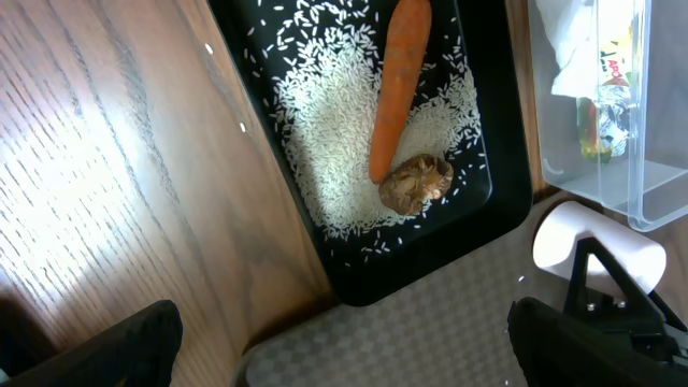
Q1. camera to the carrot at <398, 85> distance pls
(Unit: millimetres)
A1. Around 246 mm.

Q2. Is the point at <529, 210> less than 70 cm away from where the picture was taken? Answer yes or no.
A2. Yes.

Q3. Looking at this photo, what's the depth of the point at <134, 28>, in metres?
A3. Around 0.211 m.

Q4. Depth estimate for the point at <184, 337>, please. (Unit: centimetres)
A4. Around 28.2 cm.

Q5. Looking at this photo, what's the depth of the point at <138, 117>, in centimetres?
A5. Around 22.6 cm.

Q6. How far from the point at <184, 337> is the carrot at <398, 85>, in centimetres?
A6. Around 25.8 cm.

